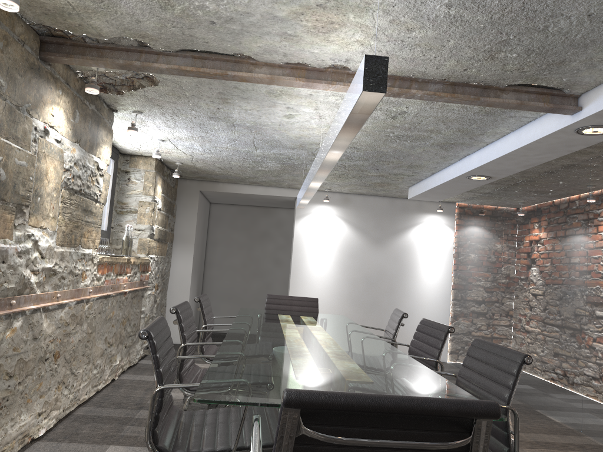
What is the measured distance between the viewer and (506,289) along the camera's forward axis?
545 cm

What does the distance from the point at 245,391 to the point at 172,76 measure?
2.10 metres

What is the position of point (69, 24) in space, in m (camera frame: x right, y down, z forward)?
(-1.09, -0.95, 2.46)

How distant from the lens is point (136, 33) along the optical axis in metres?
2.51

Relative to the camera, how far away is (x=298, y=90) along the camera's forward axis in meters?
3.12

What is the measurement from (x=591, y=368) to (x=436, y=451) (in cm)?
342

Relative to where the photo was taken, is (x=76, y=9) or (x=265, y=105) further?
(x=265, y=105)

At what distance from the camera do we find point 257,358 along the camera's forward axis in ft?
7.08

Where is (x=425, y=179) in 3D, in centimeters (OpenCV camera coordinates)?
(133, -50, 559)

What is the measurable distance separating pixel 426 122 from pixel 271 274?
5.08m

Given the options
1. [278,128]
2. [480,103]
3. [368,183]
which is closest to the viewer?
[480,103]

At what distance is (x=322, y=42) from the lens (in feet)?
8.02

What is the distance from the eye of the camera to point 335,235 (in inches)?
275

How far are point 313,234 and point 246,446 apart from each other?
5.18 m

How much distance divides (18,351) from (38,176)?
902 mm

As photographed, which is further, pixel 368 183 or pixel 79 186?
pixel 368 183

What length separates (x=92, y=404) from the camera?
3757 mm

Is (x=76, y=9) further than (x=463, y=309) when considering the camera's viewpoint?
No

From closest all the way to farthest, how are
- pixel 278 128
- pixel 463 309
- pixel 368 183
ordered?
pixel 278 128 < pixel 368 183 < pixel 463 309

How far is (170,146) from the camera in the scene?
4989 millimetres

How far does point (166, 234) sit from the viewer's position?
6309 mm

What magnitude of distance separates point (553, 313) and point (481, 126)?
199 cm

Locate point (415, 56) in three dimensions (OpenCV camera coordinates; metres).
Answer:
(0.55, -0.82, 2.52)
